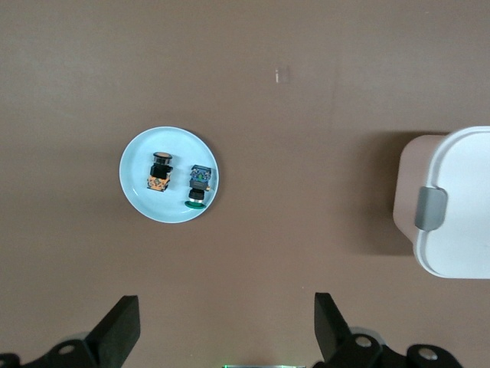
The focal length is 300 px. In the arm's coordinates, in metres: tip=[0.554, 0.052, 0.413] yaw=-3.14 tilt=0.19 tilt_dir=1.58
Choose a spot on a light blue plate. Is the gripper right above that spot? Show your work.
Light blue plate: at (161, 206)
Where the gripper would land: (241, 160)
Error right in the picture ≈ -0.160 m
Error up in the picture ≈ -0.089 m
Picture right, in the arm's axes = (cos(yaw), sin(yaw)) = (cos(-3.14), sin(-3.14)) = (-1.000, -0.002)
Picture up, in the arm's axes = (-sin(yaw), cos(yaw)) = (0.002, -1.000)
Move = error right × picture right + error up × picture up = -0.160 × (-1.000, -0.002) + (-0.089) × (0.002, -1.000) = (0.160, 0.089) m
Target = tip + move = (0.554, 0.052) + (0.160, 0.089) = (0.714, 0.141) m
Distance to move = √(0.160² + 0.089²) = 0.183 m
Lined up (within 0.02 m)? 0.183 ≥ 0.02, so no
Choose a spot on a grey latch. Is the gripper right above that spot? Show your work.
Grey latch: at (432, 198)
Where the gripper would land: (241, 160)
Error right in the picture ≈ 0.278 m
Error up in the picture ≈ -0.032 m
Picture right, in the arm's axes = (cos(yaw), sin(yaw)) = (cos(-3.14), sin(-3.14)) = (-1.000, -0.002)
Picture up, in the arm's axes = (-sin(yaw), cos(yaw)) = (0.002, -1.000)
Move = error right × picture right + error up × picture up = 0.278 × (-1.000, -0.002) + (-0.032) × (0.002, -1.000) = (-0.278, 0.031) m
Target = tip + move = (0.554, 0.052) + (-0.278, 0.031) = (0.276, 0.083) m
Distance to move = √((-0.278)² + 0.031²) = 0.280 m
Lined up (within 0.02 m)? 0.280 ≥ 0.02, so no
